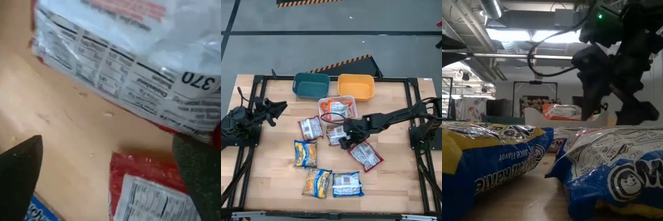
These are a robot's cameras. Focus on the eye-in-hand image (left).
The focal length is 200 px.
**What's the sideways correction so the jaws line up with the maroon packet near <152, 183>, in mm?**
29 millimeters right

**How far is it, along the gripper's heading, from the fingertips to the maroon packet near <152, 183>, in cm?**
~0.6 centimeters

